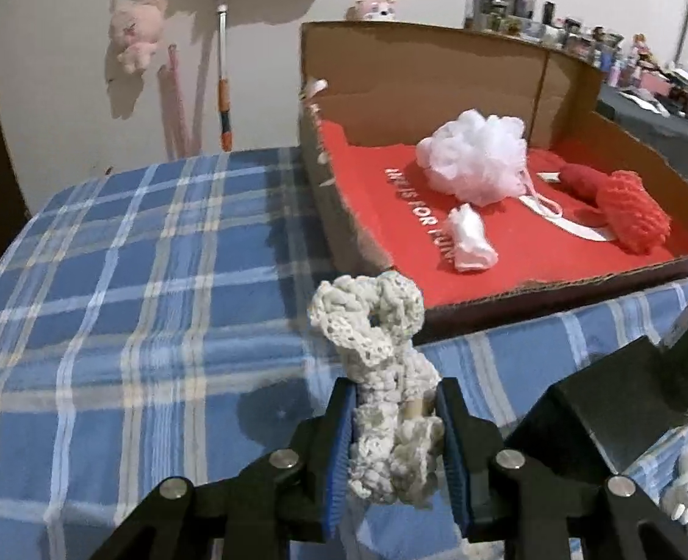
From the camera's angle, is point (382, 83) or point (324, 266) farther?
point (382, 83)

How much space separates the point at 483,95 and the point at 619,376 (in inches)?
14.19

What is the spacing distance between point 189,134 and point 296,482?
1319 millimetres

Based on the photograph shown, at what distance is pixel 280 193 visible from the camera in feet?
1.037

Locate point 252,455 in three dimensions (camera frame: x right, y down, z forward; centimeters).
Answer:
(-4.3, 7.8, 15.3)

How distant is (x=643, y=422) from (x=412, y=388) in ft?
0.285

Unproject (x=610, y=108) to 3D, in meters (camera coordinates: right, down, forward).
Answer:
(0.621, -0.429, 0.662)

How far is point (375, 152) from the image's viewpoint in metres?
0.375

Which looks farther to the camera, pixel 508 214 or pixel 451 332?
pixel 508 214

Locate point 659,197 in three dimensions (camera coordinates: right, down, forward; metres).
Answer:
(0.334, -0.095, 0.290)

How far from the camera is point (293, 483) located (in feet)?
0.244

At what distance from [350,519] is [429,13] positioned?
137.4 centimetres

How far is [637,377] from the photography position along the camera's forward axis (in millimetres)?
107

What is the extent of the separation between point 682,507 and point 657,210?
26.1cm

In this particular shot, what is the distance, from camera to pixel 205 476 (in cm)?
14.4

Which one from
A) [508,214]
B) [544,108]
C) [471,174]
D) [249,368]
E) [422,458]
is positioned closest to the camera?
[422,458]

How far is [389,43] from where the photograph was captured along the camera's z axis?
1.021ft

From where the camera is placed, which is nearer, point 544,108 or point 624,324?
point 624,324

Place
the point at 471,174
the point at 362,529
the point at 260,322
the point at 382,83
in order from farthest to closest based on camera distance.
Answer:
the point at 382,83, the point at 471,174, the point at 260,322, the point at 362,529

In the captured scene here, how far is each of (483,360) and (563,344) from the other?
0.055 metres

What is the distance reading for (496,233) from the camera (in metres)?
0.274

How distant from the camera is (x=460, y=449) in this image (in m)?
0.079

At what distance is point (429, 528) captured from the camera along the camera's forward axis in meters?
0.128
